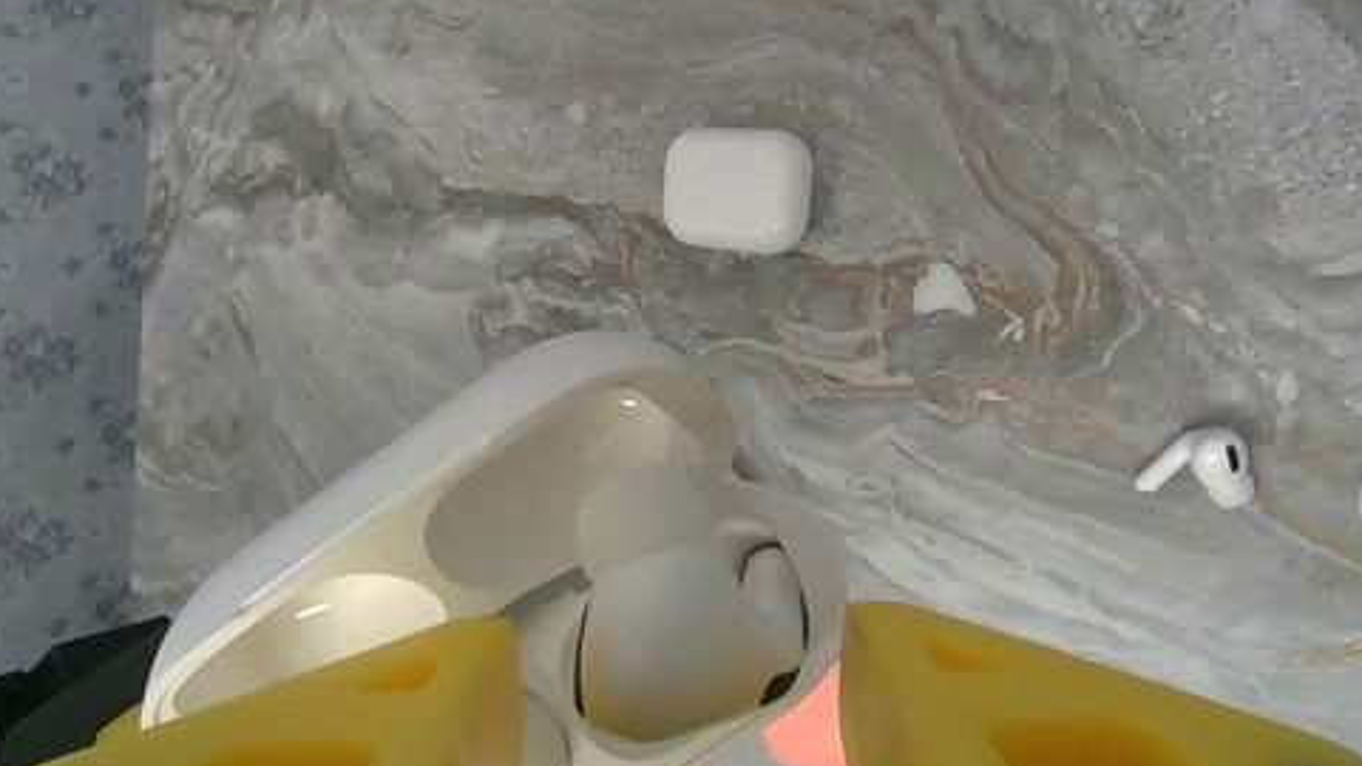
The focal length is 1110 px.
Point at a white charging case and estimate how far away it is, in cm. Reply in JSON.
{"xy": [452, 526], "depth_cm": 9.6}
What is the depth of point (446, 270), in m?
0.516
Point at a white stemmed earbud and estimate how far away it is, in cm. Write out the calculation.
Location: (693, 625)
Endpoints: (689, 474), (693, 729)
Size in pixels = sqrt((693 - 689)^2 + (729 - 474)^2) = 255 px
Real size: about 2.2 cm
Distance from the camera = focal length * real size / size in pixels = 1110 * 2.2 / 255 = 9.6 cm
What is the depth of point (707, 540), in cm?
9.7
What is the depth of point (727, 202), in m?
0.398
